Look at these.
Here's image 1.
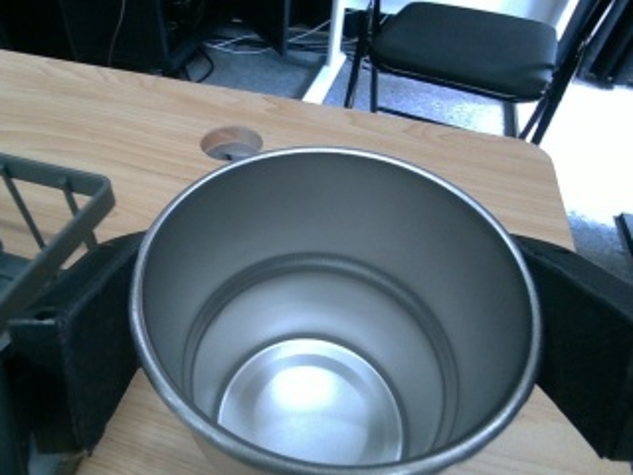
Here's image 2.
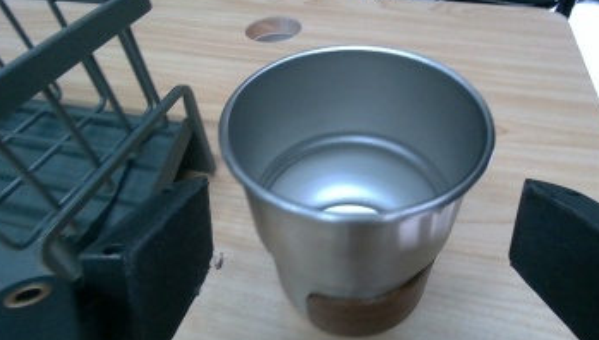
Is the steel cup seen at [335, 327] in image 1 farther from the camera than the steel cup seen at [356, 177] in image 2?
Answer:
no
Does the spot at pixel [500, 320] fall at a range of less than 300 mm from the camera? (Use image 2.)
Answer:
yes
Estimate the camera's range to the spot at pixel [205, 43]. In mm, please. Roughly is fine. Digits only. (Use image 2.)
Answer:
323
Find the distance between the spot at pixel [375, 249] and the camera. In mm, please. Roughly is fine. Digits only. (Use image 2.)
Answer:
91
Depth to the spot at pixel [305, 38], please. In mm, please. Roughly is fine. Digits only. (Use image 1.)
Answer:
1886
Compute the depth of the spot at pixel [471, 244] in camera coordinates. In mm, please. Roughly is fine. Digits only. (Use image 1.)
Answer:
97
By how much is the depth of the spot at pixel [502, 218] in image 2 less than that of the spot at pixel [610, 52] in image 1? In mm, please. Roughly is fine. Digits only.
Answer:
1582
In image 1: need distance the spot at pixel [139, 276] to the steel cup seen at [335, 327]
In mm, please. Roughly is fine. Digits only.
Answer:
68
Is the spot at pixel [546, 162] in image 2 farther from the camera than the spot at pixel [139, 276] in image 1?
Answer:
yes
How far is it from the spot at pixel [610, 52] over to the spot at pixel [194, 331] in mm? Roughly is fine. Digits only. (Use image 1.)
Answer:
2154
